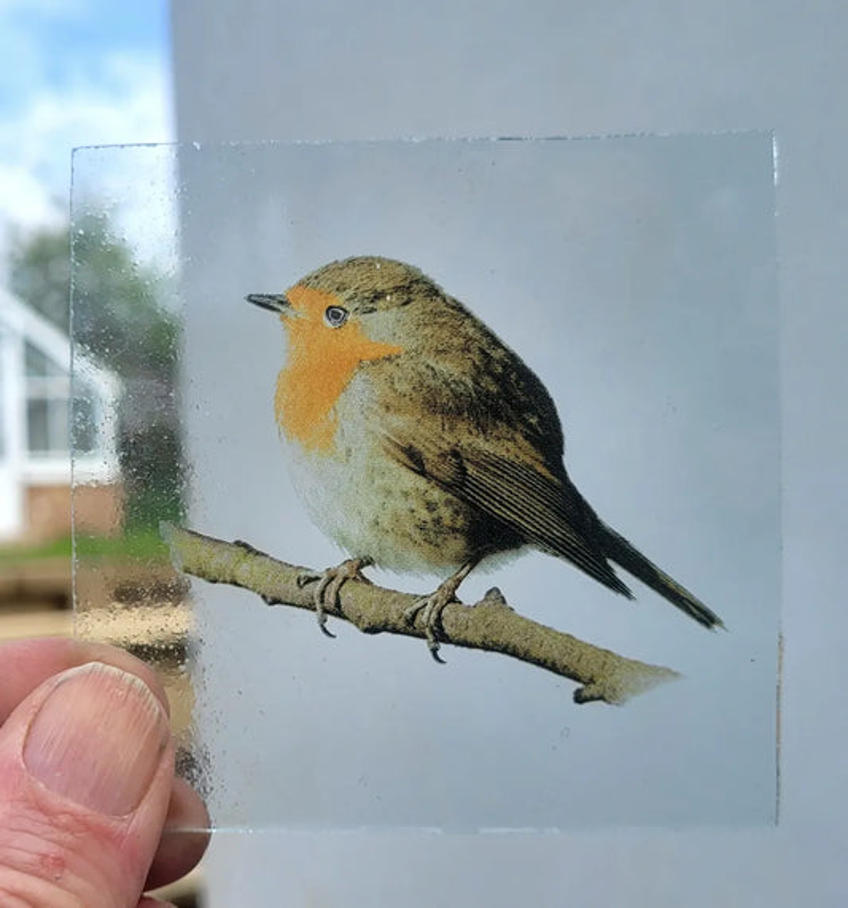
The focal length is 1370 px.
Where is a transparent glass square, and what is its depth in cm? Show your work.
Location: (618, 387)
Edges: (78, 153), (775, 759)
Span in pixels = sqrt((775 - 78)^2 + (759 - 153)^2) = 924 px
Physical span: about 11.1 cm
Distance from the camera = focal length * physical span / span in pixels = 1370 * 11.1 / 924 = 16.5 cm
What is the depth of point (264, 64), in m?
0.181
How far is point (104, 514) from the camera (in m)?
0.162
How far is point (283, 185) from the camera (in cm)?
16.4
